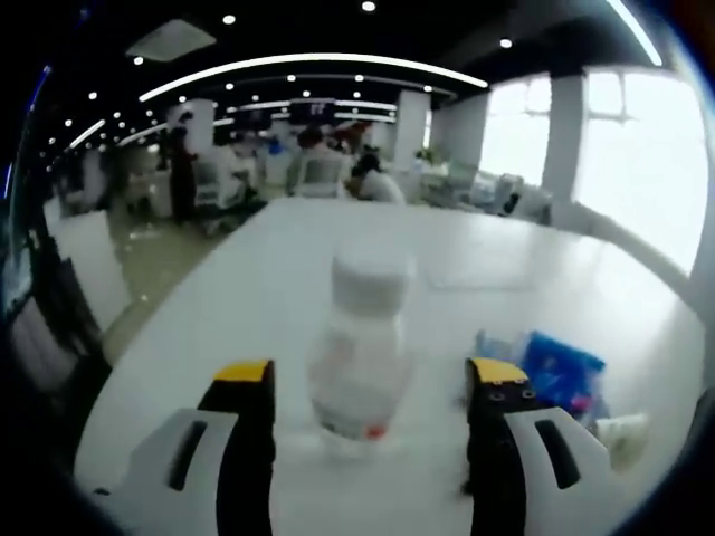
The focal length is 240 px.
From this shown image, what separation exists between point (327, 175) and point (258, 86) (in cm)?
420.6

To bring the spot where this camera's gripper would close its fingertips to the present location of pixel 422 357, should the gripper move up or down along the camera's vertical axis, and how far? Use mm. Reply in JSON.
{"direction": "down", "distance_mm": 61}

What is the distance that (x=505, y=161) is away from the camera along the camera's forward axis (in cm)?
318.5

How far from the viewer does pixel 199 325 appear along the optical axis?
25.5 cm

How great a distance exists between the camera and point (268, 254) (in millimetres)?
457

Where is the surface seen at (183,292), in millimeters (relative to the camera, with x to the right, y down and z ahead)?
(-305, 47, 307)

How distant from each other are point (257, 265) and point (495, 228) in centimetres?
79.9

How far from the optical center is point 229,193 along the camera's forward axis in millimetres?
2279

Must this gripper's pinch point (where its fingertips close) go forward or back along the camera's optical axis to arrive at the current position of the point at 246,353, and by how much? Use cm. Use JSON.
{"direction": "forward", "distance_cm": 11.1}

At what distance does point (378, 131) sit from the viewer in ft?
15.999

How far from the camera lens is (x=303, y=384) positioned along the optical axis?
214 mm

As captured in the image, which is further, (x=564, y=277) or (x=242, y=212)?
(x=242, y=212)

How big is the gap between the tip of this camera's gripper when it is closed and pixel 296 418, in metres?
0.123

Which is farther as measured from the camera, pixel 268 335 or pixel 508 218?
pixel 508 218

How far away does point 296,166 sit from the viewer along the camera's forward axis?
6.647 feet

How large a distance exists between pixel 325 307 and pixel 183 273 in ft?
6.861

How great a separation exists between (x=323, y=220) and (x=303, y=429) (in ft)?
1.857

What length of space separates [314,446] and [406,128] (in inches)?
221.94

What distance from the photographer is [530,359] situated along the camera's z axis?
8.13 inches

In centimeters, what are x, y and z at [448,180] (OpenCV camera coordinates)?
(100.1, -102.6, 268.3)

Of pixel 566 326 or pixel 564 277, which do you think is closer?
pixel 566 326

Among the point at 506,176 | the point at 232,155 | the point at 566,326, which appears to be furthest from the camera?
the point at 506,176

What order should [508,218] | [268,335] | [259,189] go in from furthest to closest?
1. [259,189]
2. [508,218]
3. [268,335]

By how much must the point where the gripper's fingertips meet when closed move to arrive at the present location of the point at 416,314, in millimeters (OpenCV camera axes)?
(74, 23, 210)

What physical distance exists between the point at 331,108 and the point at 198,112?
3.602 meters

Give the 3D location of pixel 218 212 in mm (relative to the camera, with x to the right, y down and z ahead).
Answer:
(-1681, -576, 2265)

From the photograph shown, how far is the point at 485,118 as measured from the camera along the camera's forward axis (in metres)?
3.486
